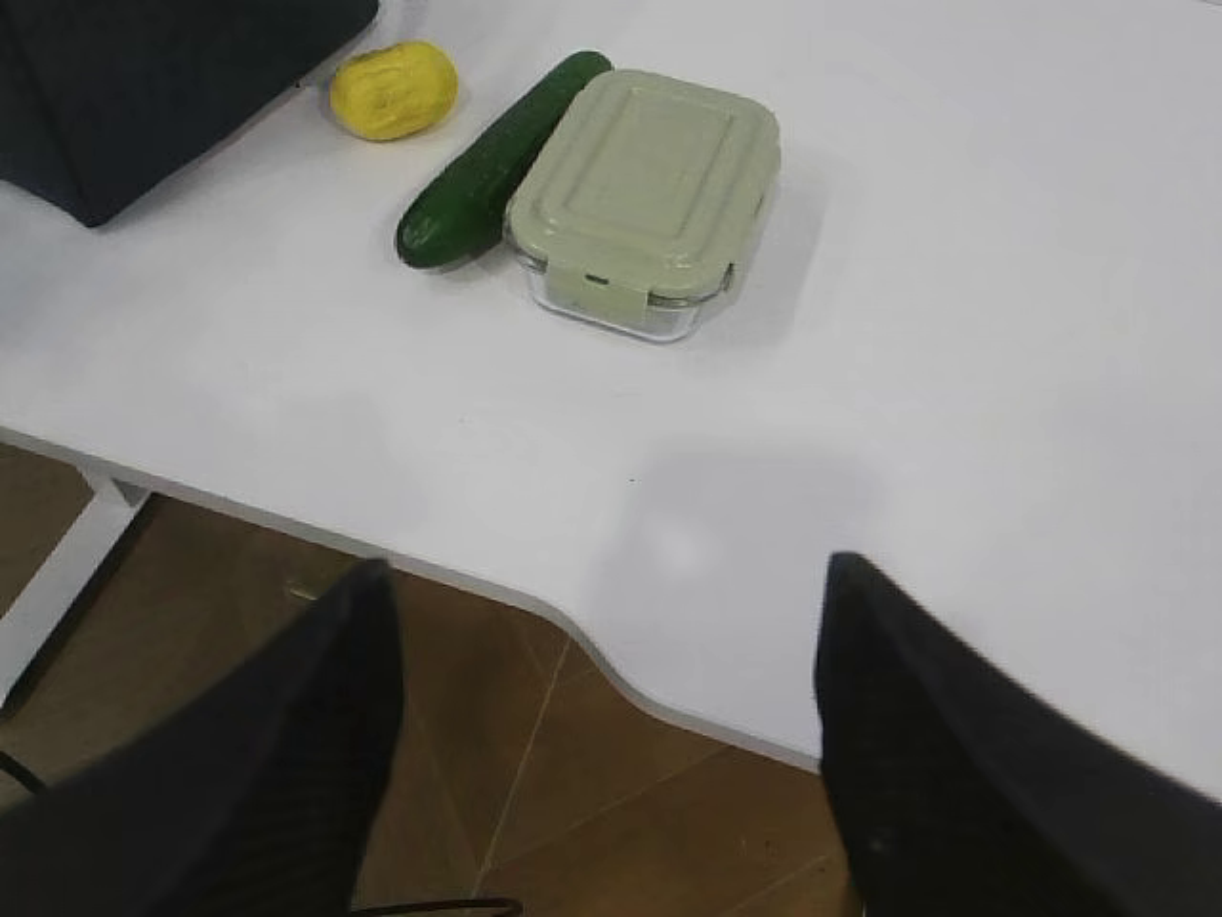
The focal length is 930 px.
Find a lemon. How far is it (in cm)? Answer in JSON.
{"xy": [392, 90], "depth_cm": 49.1}
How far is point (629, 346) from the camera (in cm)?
44.0
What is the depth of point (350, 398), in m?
0.42
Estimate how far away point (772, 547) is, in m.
0.38
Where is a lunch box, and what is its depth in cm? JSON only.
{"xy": [646, 182], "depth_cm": 41.9}
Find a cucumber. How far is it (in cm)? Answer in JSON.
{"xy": [499, 159], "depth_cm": 46.0}
